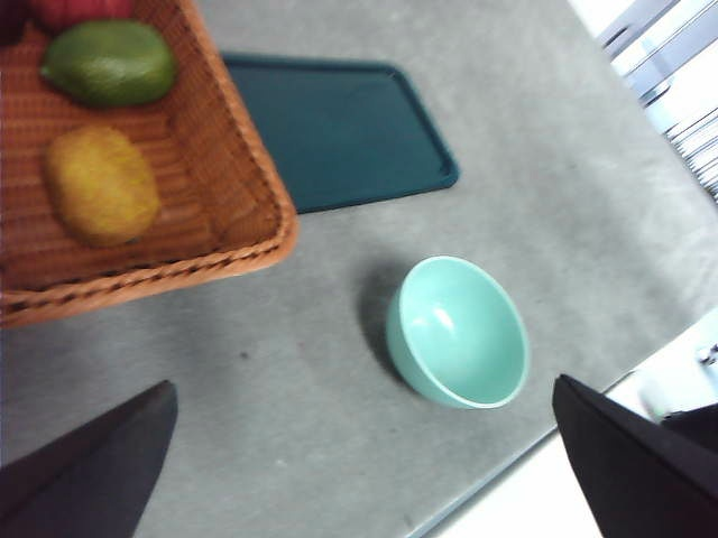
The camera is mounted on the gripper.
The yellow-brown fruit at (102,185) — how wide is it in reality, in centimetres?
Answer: 5.8cm, roughly.
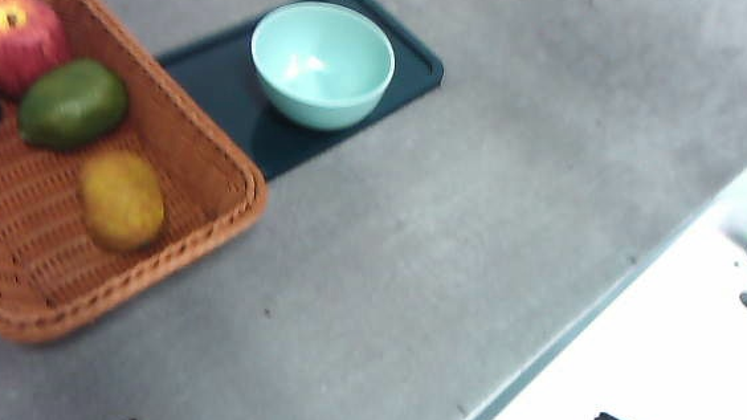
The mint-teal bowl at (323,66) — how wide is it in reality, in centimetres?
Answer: 12.3cm, roughly.
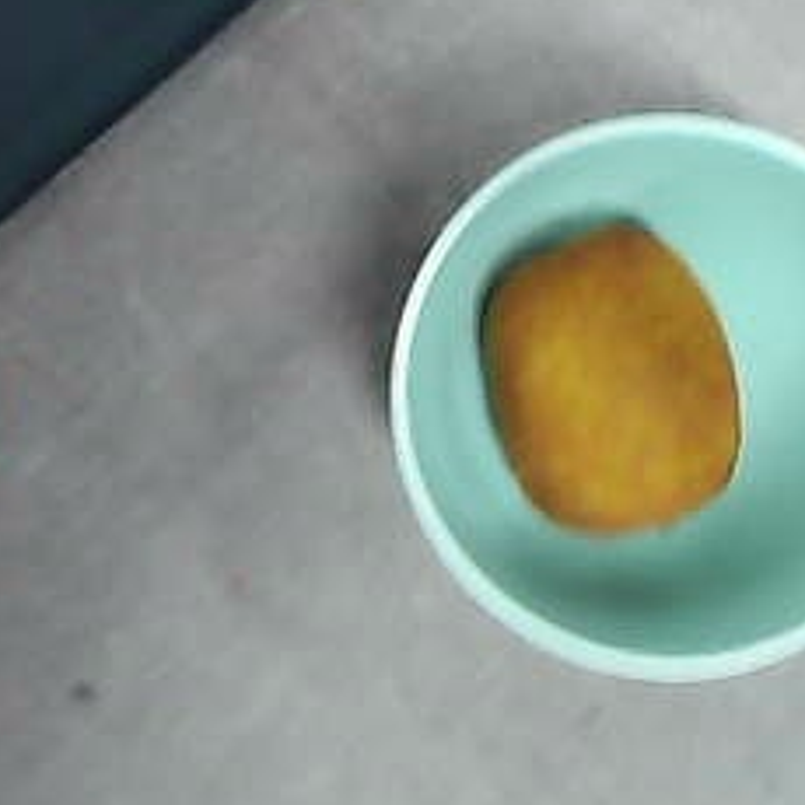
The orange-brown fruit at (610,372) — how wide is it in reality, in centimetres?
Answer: 5.5cm, roughly.
